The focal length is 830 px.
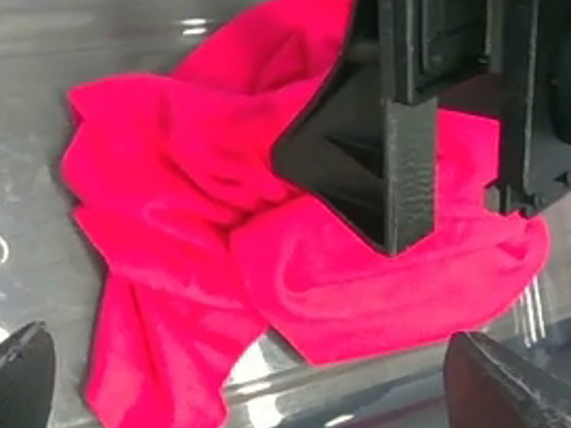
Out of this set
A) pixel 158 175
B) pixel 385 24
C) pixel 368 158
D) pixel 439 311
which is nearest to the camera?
pixel 385 24

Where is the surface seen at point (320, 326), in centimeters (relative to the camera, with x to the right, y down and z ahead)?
(1.6, 5.4, 39.3)

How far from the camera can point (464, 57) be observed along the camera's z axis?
24.0 centimetres

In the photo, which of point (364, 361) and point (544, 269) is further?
point (544, 269)

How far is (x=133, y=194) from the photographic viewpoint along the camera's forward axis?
1.189 feet

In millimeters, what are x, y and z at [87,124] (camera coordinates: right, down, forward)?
(-89, -40, 369)

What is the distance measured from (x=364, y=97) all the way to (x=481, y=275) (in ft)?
0.63

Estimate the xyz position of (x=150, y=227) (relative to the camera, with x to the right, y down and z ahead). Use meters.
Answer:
(-0.060, 0.006, 0.362)

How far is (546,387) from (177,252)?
0.872 feet

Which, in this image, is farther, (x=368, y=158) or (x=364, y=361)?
(x=364, y=361)

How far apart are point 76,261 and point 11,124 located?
0.07m

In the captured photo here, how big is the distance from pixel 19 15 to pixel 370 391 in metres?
0.26

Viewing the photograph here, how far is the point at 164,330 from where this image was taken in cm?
36.7

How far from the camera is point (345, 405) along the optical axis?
1.416 feet

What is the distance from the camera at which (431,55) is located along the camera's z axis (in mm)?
230

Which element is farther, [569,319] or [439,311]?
[569,319]

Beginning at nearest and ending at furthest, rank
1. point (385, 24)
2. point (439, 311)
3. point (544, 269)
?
point (385, 24)
point (439, 311)
point (544, 269)

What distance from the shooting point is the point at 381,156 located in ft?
0.85

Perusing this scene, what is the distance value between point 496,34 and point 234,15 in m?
0.22

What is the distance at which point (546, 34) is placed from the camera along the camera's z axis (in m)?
0.23

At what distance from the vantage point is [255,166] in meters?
0.35

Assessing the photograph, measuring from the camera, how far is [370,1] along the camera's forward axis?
23.1 cm

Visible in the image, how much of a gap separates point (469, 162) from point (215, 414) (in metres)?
0.17
